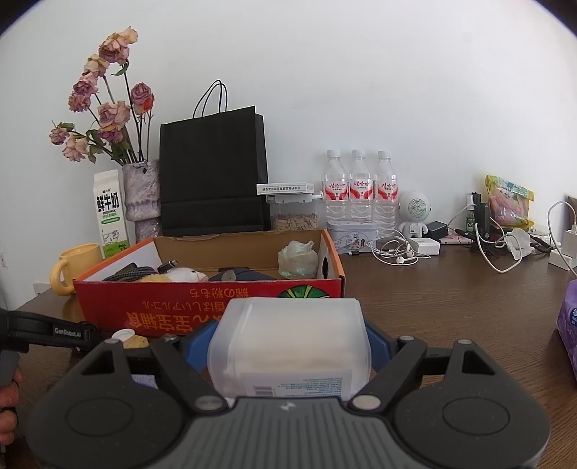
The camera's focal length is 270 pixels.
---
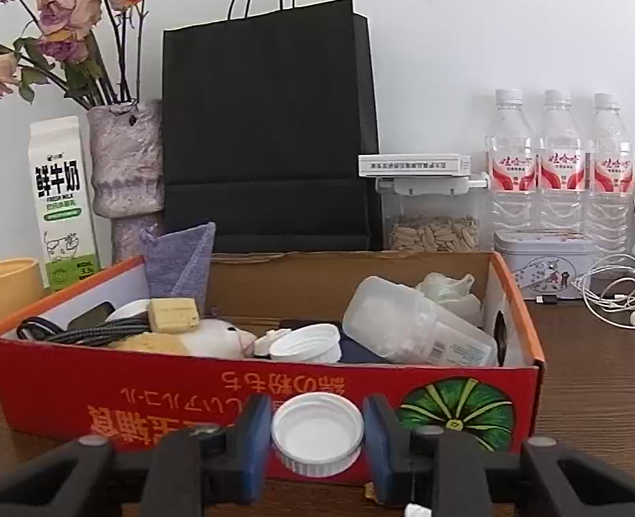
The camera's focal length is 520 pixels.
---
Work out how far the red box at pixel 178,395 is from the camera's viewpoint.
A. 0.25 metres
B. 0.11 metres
A
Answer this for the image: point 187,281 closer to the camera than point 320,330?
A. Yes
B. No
B
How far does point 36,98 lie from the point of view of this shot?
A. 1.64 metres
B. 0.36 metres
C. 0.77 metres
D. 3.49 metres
C
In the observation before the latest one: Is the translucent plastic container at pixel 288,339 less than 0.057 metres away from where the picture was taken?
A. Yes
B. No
B
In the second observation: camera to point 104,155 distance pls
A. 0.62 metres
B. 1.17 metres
A
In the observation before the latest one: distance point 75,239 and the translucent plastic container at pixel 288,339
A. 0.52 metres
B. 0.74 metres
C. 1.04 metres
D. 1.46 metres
C
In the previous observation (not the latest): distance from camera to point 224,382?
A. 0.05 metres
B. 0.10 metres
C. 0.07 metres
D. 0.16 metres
B
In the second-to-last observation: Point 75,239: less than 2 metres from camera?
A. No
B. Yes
B
